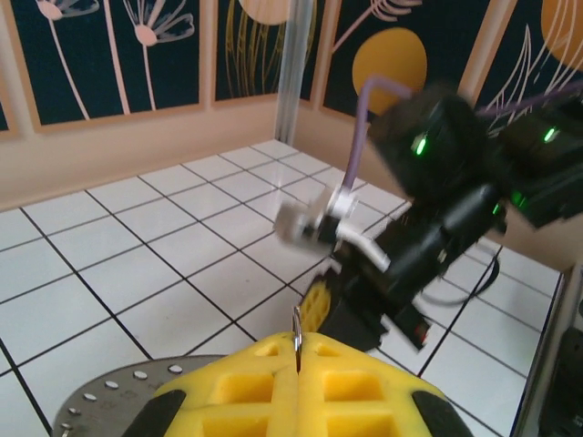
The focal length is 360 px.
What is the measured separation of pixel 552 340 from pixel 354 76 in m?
0.644

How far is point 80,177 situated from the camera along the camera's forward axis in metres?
0.653

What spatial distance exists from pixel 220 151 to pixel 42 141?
0.375 m

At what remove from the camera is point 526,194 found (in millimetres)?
244

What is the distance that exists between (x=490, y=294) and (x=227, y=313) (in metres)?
0.399

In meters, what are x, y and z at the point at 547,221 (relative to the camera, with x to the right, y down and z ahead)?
(0.182, 0.001, 0.252)

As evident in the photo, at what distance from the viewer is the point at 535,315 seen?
20.60 inches

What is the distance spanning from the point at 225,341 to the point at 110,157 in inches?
18.01

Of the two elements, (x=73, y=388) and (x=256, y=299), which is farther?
(x=256, y=299)

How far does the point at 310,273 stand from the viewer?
53.3cm

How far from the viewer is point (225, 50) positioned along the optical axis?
770 millimetres

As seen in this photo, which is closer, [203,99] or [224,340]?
[224,340]

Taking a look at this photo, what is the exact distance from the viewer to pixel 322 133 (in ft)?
3.103

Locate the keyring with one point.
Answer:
[296, 332]

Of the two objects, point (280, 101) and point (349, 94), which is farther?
point (280, 101)

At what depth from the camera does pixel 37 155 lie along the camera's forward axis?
0.586 m

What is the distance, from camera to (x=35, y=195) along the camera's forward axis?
1.987 ft

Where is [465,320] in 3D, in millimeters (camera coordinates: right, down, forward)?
(243, 139, 494)
